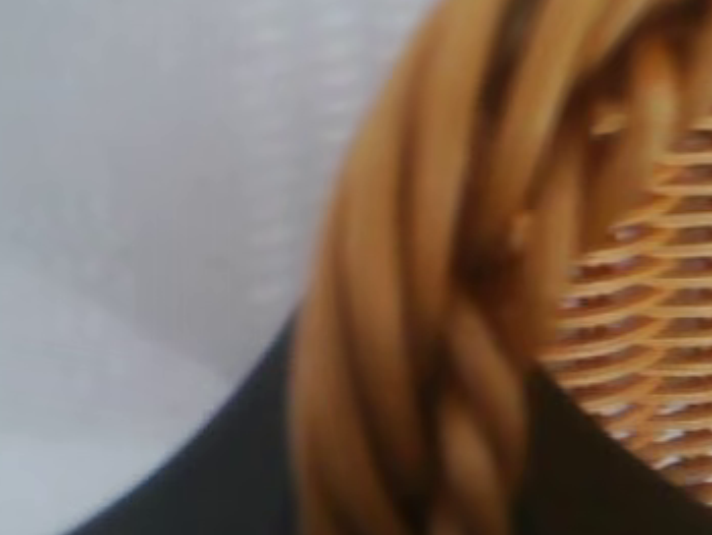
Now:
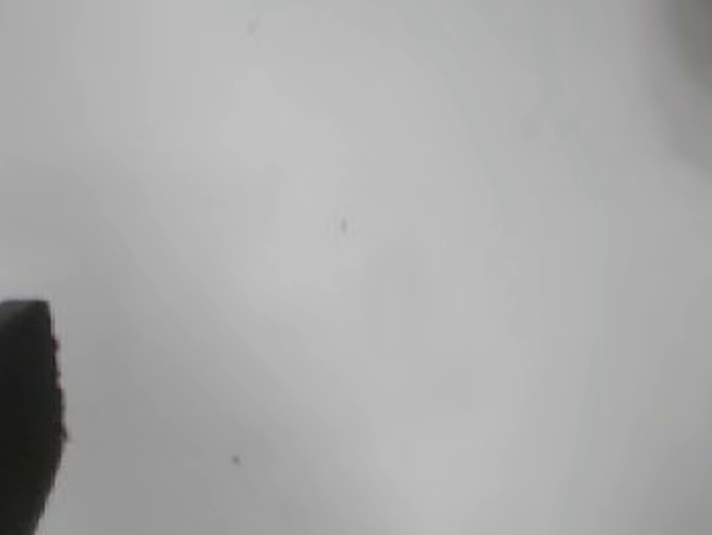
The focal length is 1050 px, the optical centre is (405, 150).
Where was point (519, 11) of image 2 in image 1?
out of view
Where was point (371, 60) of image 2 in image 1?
out of view
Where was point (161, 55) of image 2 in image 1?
out of view
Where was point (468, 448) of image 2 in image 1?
out of view
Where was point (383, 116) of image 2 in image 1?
out of view
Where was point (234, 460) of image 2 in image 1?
out of view
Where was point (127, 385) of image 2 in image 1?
out of view
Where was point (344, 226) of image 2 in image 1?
out of view
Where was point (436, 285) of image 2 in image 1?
out of view
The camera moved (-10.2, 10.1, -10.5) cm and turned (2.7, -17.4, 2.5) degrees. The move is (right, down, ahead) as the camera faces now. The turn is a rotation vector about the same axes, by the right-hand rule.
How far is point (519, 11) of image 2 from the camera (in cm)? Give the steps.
Match in image 1: out of view, so can't triangulate
Depth by eye ≈ 29.6 cm
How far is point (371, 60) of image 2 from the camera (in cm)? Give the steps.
Match in image 1: out of view, so can't triangulate
Depth by eye ≈ 30.0 cm
